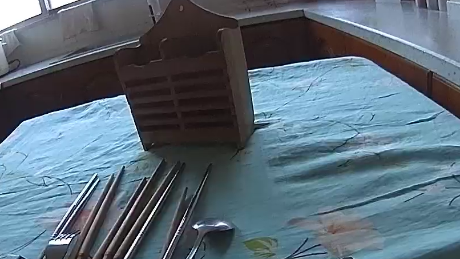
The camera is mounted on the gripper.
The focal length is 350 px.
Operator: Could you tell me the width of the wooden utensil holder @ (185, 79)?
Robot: Approximately 15.6 centimeters
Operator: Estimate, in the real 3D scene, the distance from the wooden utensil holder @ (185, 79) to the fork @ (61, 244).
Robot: Approximately 22.5 centimeters
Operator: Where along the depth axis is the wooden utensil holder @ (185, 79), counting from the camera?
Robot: Approximately 39.7 centimeters
